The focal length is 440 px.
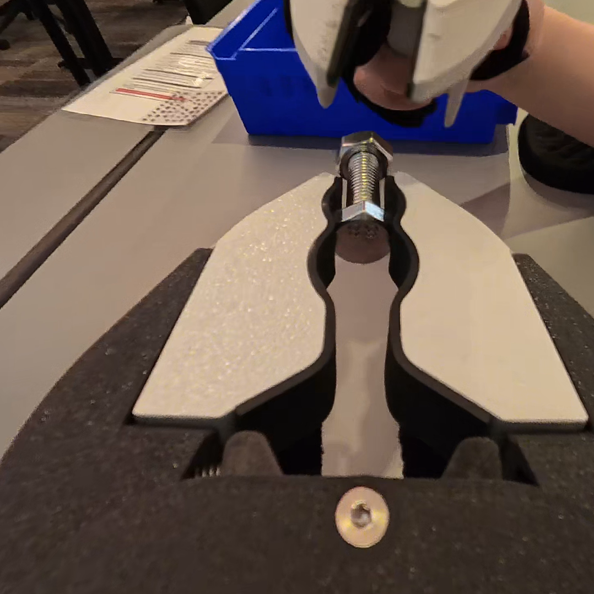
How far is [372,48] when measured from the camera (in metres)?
0.152

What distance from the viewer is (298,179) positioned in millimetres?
419

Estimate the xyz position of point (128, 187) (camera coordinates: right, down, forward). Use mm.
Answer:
(-164, -115, 459)

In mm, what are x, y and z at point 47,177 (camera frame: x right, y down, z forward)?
(-256, -132, 494)

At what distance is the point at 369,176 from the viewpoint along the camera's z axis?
118 mm

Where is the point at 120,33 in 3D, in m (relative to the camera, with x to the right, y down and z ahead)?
(-1.110, -1.678, 2.721)

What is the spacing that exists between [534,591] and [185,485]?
0.039 m

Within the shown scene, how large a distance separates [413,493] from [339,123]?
42.4 centimetres

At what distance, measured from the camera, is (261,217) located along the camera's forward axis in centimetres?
10.6

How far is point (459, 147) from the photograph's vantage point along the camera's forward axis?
0.405 m

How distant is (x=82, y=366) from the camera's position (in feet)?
0.260

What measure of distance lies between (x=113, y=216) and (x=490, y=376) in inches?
16.74

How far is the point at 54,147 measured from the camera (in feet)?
1.745

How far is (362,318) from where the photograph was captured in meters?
0.315

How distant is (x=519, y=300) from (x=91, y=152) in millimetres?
537

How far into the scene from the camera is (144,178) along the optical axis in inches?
18.27
